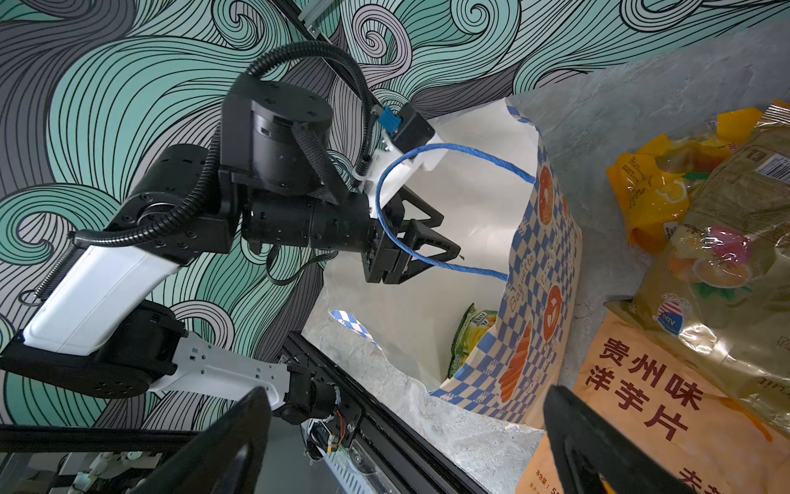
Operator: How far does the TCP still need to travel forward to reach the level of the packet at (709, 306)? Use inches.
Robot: 5.7
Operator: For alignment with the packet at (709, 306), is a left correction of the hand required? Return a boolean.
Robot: False
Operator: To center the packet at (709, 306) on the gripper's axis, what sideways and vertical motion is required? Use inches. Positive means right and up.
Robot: (11.4, -3.1)
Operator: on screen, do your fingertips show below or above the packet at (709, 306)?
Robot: Below
